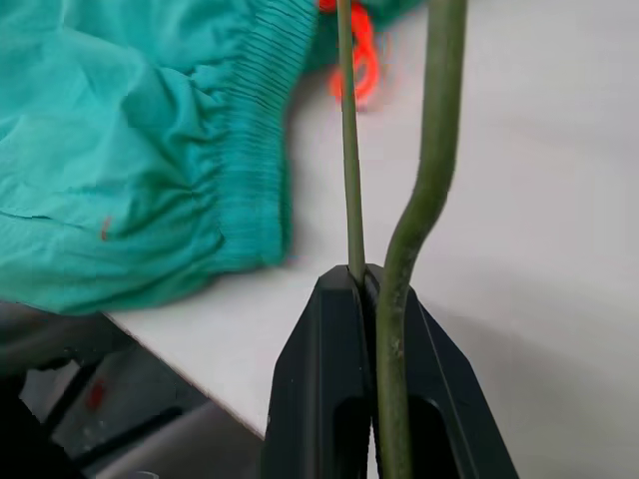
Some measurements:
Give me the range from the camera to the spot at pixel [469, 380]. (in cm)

6.3

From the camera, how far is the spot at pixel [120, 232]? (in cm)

14.2

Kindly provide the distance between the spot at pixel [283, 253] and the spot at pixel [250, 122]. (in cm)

5.6

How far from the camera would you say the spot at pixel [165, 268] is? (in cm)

15.1

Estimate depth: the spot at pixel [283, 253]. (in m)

0.149

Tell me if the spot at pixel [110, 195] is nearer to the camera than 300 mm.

Yes.

